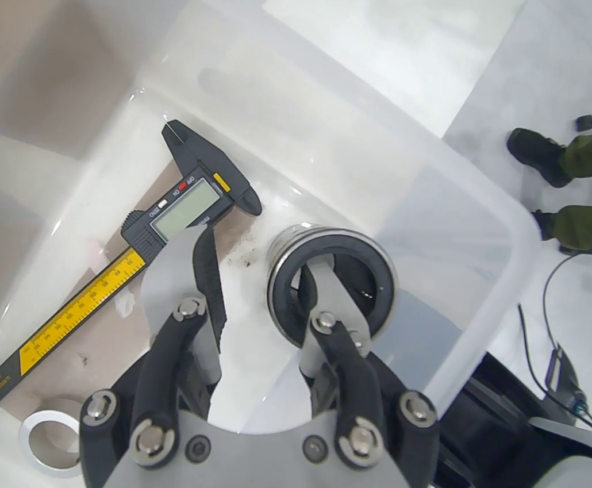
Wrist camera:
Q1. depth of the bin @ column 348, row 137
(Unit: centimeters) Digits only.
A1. 10.1

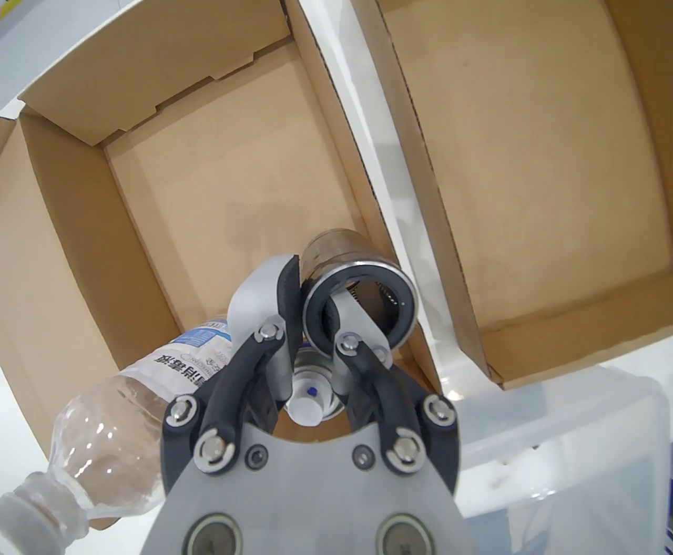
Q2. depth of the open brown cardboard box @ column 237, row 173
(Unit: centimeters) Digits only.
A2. 21.5

